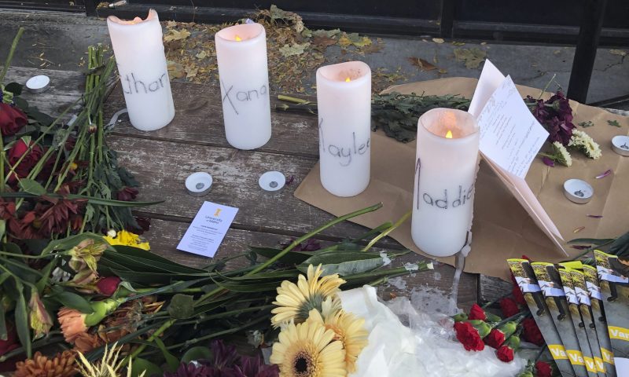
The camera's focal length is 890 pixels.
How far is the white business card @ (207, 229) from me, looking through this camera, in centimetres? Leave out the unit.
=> 121.7
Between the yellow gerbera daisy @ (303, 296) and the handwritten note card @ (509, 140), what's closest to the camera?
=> yellow gerbera daisy
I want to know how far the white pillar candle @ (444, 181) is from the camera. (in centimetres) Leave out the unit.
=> 110.9
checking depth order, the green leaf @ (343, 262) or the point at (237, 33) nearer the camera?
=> green leaf @ (343, 262)
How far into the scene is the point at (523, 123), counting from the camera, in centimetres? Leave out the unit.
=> 124.0
